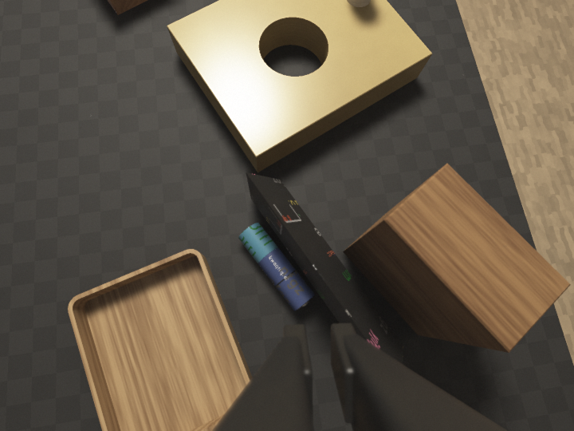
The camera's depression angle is 75°.
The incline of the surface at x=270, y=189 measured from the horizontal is 64°.
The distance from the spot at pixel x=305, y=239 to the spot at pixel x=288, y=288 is 3.7 cm.
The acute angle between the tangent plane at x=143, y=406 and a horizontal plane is 0°.
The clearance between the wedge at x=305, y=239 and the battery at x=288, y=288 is 0.3 cm.
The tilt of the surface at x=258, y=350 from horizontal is 0°.
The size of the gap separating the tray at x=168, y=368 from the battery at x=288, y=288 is 2.8 cm.
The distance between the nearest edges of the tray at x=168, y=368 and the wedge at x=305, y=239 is 5.2 cm.
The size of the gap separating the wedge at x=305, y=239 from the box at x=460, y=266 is 0.6 cm.
